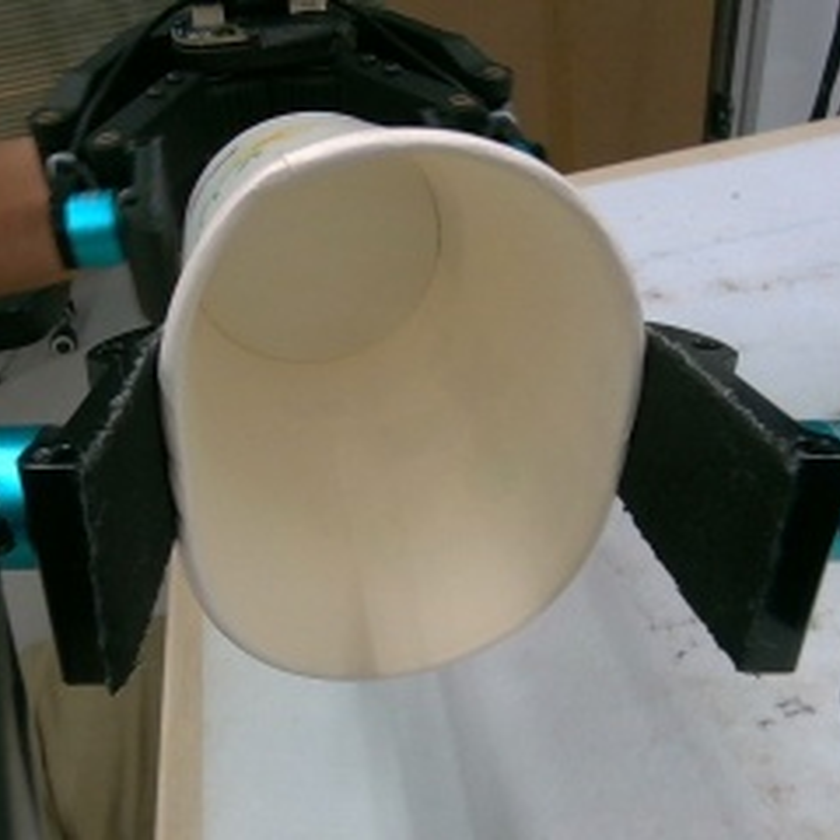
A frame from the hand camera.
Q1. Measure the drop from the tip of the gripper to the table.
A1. roughly 12.6 cm

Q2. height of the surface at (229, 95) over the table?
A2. roughly 16.0 cm

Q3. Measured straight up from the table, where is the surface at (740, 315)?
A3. roughly 0.0 cm

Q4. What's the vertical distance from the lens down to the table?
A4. roughly 19.8 cm

